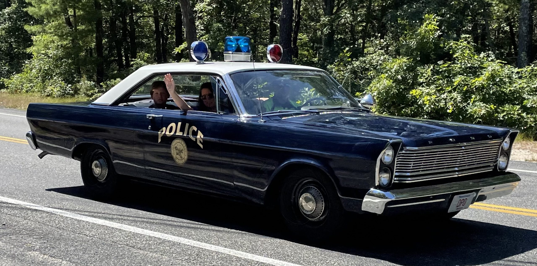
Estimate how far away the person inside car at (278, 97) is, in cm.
583.6
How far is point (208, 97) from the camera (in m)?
6.26
